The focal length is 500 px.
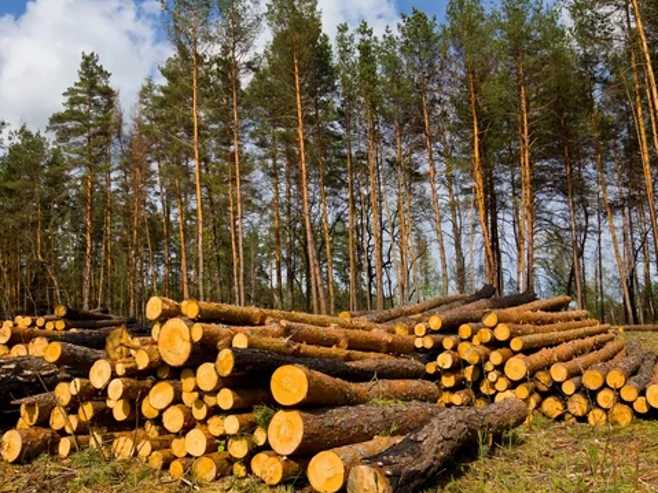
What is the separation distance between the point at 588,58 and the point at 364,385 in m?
20.6

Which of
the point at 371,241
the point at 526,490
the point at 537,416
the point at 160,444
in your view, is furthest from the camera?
the point at 371,241

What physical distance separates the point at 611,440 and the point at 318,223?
27633mm

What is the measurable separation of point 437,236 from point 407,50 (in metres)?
8.04

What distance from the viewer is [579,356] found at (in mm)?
8101

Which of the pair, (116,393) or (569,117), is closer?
(116,393)

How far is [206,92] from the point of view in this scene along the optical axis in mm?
19827

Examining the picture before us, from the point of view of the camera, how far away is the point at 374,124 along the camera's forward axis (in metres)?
23.3

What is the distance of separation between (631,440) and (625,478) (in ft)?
4.89

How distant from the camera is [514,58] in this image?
62.1ft

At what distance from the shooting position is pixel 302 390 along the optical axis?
4.37m

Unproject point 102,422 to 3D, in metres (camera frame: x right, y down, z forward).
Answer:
(-2.48, 1.93, 5.59)

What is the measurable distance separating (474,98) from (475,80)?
2.24 feet

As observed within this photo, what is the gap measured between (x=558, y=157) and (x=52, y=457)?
920 inches

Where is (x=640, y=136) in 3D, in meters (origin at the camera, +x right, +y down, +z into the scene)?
(11.02, -3.89, 17.47)

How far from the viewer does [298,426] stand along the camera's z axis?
4.14 metres

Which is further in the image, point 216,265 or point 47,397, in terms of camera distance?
point 216,265

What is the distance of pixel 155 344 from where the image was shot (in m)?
5.53

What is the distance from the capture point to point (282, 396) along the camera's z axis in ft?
14.6

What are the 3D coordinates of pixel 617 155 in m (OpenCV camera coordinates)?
(13.93, -4.38, 23.90)

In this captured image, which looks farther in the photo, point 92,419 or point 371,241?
point 371,241

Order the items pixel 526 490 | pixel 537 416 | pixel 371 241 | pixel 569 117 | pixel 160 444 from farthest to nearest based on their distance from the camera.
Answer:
pixel 371 241, pixel 569 117, pixel 537 416, pixel 160 444, pixel 526 490

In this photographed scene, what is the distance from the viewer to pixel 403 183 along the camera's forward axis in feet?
80.5
